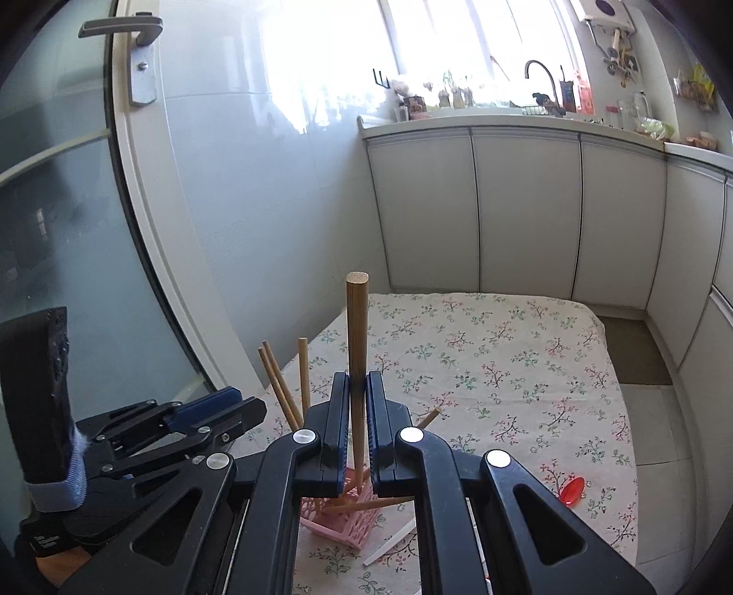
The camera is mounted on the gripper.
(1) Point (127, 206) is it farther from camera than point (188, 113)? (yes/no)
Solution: no
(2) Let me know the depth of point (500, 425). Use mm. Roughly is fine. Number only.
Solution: 346
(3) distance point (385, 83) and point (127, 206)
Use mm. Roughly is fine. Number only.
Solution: 1361
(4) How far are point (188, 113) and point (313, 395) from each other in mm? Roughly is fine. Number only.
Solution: 586
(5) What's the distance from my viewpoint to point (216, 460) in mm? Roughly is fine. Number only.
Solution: 65
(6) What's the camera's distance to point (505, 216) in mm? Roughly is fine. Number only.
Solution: 879
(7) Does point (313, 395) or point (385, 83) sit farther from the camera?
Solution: point (385, 83)
